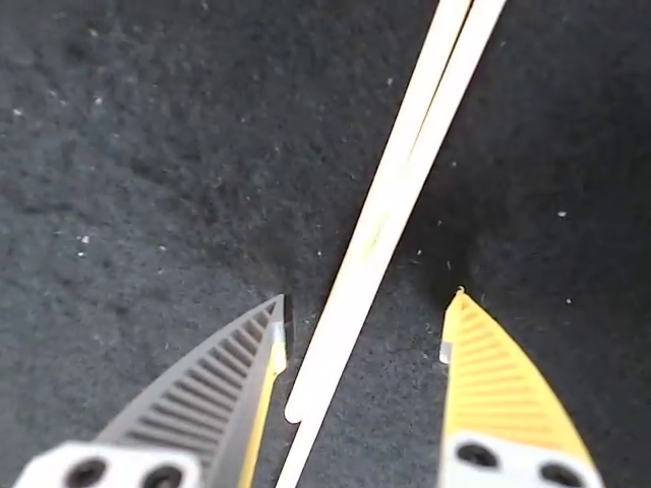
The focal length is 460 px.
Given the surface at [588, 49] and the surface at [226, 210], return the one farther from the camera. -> the surface at [226, 210]
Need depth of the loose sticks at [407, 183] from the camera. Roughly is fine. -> 11 cm
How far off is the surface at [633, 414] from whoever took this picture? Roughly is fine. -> 13 cm
